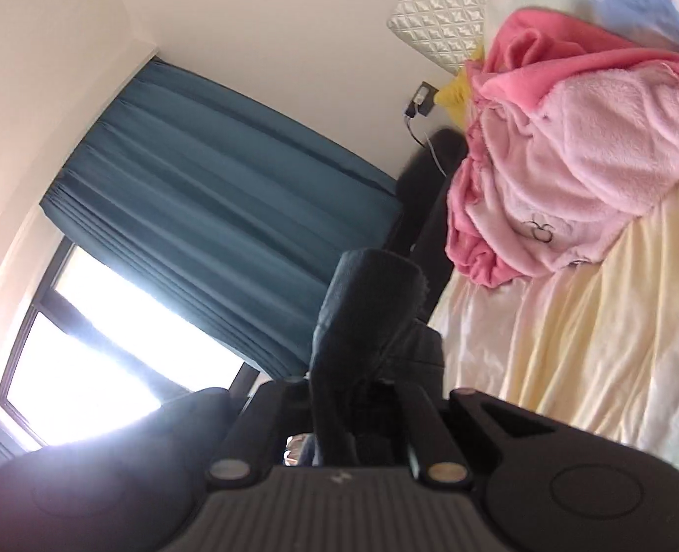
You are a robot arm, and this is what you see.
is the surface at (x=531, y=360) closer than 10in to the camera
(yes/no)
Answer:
No.
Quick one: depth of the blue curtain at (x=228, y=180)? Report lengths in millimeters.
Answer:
Roughly 1776mm from the viewpoint.
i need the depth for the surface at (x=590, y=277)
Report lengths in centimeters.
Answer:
About 36cm.
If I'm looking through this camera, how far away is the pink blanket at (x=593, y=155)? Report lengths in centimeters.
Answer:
That's 31cm.
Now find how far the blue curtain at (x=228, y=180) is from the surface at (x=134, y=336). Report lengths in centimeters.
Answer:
98cm or so.
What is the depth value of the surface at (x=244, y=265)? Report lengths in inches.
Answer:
Close to 68in.
